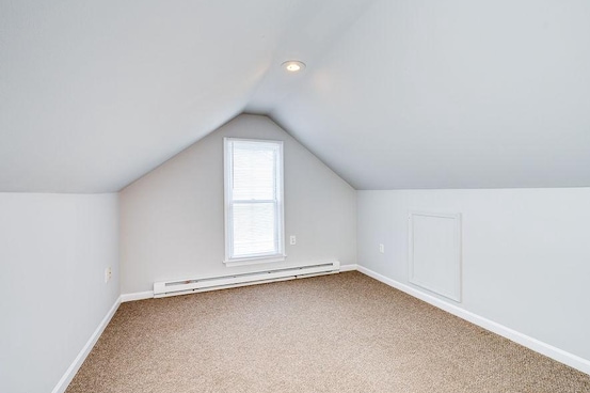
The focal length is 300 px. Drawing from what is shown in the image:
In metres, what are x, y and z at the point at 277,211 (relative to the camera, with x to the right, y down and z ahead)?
(-0.22, 0.20, 3.91)

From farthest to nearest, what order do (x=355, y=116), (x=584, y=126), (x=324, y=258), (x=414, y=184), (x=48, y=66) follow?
1. (x=324, y=258)
2. (x=414, y=184)
3. (x=355, y=116)
4. (x=584, y=126)
5. (x=48, y=66)

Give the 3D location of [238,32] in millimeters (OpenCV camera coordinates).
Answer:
(-248, -721, 1313)

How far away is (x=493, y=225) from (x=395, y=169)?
1.01 m

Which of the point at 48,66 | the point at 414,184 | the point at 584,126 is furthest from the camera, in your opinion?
the point at 414,184

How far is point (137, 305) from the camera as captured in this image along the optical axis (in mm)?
3099

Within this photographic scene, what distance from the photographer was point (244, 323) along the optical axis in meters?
2.67

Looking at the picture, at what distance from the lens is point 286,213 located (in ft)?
12.9

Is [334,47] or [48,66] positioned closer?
[48,66]

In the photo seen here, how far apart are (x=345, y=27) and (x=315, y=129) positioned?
61.4 inches

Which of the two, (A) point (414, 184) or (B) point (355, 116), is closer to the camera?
(B) point (355, 116)

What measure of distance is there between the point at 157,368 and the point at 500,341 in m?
2.46

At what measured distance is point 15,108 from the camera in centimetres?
85

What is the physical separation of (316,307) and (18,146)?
2.61 metres

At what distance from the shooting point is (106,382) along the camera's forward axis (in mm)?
1851

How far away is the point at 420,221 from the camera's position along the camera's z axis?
3.16 meters

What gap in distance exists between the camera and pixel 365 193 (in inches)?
162

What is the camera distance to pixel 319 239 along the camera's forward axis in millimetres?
4114

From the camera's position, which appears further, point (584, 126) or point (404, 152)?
point (404, 152)

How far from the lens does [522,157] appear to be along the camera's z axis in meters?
1.93

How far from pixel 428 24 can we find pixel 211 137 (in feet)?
8.73

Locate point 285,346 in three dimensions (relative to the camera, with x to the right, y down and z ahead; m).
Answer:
(-0.07, 1.12, 2.27)

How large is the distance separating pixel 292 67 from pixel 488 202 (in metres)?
1.94
